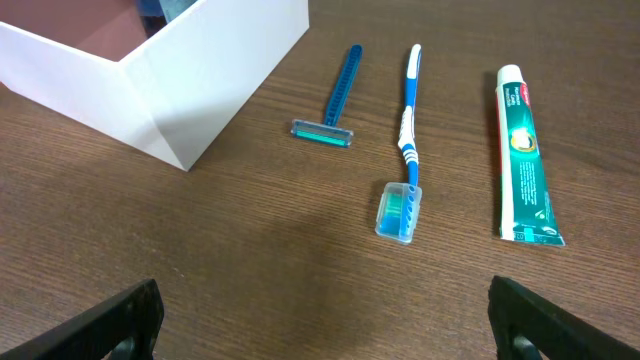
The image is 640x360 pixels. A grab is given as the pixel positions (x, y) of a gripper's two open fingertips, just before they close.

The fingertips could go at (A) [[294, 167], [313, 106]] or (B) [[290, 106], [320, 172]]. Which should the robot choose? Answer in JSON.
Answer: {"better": "A", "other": "blocked"}

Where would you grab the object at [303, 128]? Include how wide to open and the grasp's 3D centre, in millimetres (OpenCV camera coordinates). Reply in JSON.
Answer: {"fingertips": [[274, 127], [370, 149]], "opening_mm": 74, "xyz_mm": [3, -30, 240]}

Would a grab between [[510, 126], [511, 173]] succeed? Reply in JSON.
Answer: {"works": false, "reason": "too_narrow"}

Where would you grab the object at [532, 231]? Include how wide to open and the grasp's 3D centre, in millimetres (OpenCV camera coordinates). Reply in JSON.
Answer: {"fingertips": [[479, 146], [542, 150]], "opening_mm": 43, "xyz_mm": [137, -21, 228]}

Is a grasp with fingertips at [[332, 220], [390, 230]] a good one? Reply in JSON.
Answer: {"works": false, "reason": "finger_hits_object"}

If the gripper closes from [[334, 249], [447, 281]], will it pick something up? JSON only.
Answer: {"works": false, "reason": "misses"}

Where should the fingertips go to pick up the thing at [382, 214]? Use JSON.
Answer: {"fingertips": [[361, 203], [432, 224]]}

